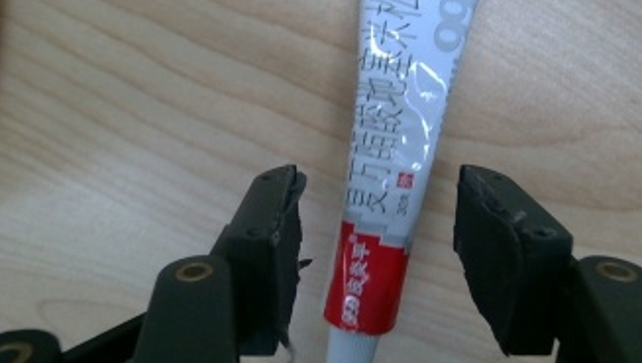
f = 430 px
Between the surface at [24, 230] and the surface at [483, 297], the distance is 5.2 in.
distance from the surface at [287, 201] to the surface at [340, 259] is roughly 1.3 in
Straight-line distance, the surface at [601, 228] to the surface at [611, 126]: 1.2 in.
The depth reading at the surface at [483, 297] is 3.2 in.
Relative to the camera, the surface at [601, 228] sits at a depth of 4.7 in.
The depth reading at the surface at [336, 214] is 4.9 in.
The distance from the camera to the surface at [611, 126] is 4.3 in.
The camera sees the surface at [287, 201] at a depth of 3.3 in.
